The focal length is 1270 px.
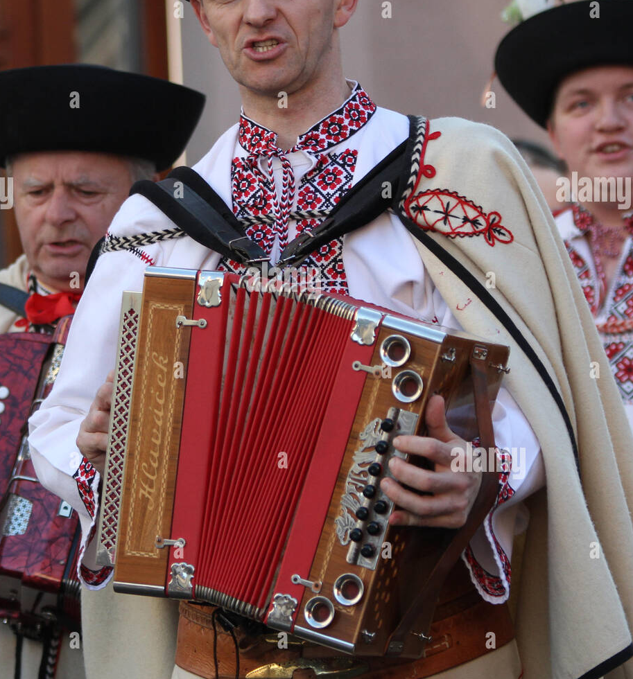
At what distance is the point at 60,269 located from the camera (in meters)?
3.45

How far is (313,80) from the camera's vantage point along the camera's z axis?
2.56 meters

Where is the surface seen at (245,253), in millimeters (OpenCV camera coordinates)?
(-137, -165, 2422)

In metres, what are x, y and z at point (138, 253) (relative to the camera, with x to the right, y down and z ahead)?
(-0.37, -0.18, 2.60)

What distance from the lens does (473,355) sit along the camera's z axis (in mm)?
2137

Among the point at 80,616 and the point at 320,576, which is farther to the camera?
the point at 80,616

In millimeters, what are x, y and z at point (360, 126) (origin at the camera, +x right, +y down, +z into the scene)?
(91, -437, 2596)

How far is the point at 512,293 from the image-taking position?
2466 millimetres

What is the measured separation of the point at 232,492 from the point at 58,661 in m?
1.24

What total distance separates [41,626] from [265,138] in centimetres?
142

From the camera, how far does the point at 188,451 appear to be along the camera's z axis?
227 cm

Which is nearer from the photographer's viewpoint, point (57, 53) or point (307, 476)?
point (307, 476)

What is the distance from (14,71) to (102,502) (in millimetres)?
1553

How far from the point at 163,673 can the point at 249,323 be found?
0.88 meters

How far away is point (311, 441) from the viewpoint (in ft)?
7.23

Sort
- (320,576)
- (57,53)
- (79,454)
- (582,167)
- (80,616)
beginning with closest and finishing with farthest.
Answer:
(320,576) → (79,454) → (80,616) → (582,167) → (57,53)

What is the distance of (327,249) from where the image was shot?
2457 mm

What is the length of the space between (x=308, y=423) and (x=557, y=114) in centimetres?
199

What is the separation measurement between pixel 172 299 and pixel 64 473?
52 centimetres

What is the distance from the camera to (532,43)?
3762 millimetres

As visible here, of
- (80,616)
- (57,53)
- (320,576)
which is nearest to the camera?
(320,576)

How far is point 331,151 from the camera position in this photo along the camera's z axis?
2.56 m

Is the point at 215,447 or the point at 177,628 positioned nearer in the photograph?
the point at 215,447
